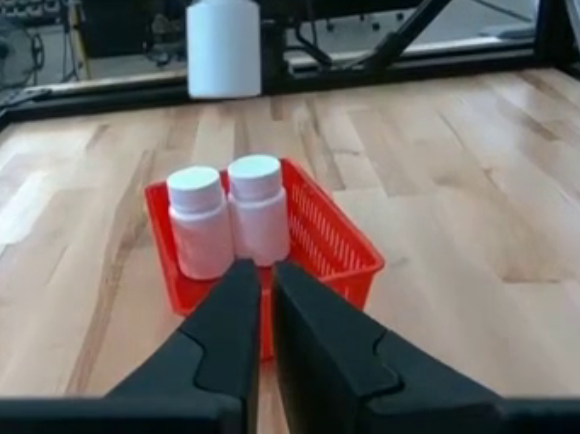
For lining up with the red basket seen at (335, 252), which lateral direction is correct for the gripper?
Right

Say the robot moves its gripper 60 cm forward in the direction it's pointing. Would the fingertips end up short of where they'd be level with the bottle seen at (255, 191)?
No

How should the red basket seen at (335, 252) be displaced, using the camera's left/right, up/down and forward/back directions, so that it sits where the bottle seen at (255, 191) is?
Left: 4.7 cm, then up: 3.8 cm, then forward: 3.2 cm

